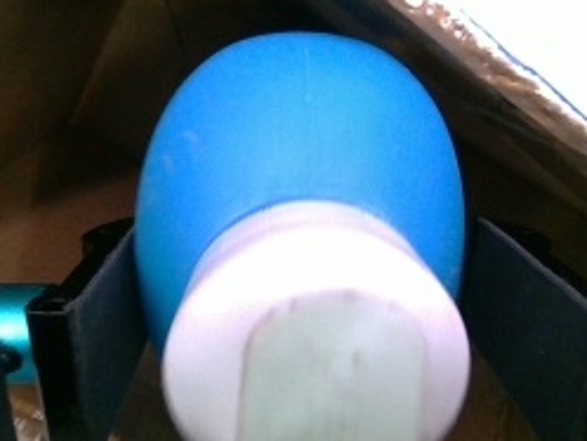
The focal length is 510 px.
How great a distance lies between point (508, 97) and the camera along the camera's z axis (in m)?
0.075

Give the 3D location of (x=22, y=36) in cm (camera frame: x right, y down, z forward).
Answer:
(-6.9, -4.6, 12.7)

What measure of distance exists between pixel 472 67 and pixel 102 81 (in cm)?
19.3

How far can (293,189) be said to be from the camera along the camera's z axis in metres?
0.071

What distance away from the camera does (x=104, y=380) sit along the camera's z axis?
76 mm

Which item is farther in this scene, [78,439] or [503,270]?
[503,270]

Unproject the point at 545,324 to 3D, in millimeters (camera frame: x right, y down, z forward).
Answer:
(39, 16, 81)

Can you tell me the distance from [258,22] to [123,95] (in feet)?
0.223

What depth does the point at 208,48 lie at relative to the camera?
0.226 m

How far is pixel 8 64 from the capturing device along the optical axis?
0.126 m

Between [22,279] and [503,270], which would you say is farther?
[22,279]

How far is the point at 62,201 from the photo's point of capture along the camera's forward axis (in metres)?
0.169

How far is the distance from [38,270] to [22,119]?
0.056m

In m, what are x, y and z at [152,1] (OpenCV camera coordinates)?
(-0.060, -0.093, 0.217)

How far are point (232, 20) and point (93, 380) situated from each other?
186 millimetres

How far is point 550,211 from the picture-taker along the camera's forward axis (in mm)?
149

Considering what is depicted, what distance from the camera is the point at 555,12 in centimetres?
23.2

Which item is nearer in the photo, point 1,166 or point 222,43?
point 1,166

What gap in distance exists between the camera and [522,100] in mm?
75

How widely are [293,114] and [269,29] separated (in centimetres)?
16.3

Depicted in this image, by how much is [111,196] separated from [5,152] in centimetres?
4.4

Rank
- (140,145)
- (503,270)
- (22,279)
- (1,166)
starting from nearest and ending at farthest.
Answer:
(503,270)
(22,279)
(1,166)
(140,145)

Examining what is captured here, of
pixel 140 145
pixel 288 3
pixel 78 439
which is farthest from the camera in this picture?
pixel 140 145
